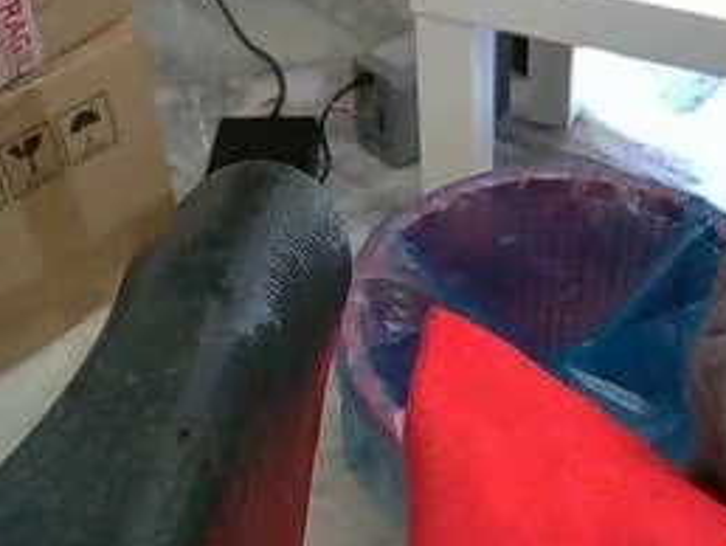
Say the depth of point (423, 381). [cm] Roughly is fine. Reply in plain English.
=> The camera depth at point (423, 381) is 32 cm.
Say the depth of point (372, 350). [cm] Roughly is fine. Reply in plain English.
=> The camera depth at point (372, 350) is 67 cm.
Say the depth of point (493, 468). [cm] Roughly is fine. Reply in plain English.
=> The camera depth at point (493, 468) is 29 cm.
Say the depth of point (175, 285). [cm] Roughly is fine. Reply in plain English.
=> The camera depth at point (175, 285) is 8 cm.
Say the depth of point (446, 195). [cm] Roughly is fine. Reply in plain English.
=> The camera depth at point (446, 195) is 74 cm.
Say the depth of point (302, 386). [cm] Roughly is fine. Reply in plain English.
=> The camera depth at point (302, 386) is 9 cm.
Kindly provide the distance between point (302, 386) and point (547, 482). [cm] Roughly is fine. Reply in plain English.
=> From point (302, 386) to point (547, 482) it is 21 cm.
